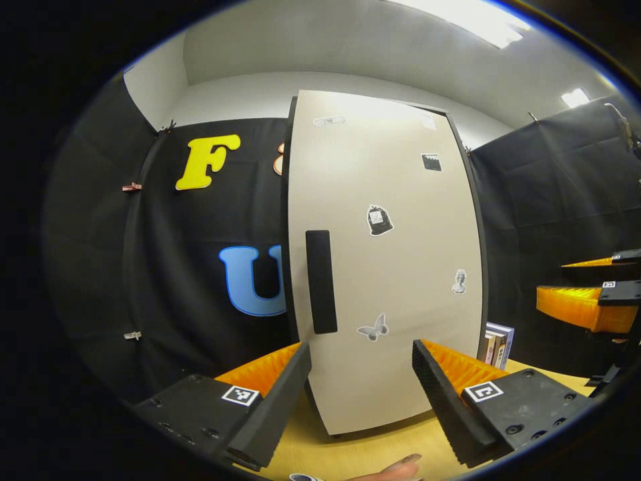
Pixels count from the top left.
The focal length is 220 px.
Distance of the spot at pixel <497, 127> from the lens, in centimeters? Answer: Its depth is about 121cm.
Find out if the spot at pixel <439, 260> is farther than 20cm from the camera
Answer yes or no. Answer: yes
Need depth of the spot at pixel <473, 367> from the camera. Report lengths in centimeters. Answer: The camera is 8cm from the spot at pixel <473, 367>.
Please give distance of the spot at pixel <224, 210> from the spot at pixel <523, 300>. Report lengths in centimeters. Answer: roughly 143cm
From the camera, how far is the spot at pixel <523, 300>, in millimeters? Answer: It's roughly 626mm from the lens.
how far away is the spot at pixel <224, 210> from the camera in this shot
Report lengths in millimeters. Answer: That's 813mm.
